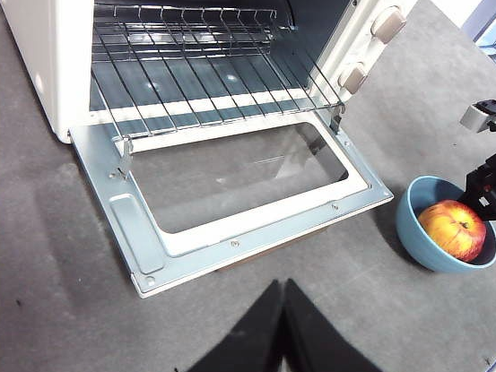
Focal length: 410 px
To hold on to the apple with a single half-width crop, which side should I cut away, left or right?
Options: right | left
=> left
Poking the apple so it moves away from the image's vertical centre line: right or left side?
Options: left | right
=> left
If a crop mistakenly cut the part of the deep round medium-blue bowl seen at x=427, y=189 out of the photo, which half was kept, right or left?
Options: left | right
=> left
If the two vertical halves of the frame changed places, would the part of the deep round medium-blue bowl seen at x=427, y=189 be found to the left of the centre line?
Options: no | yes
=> yes
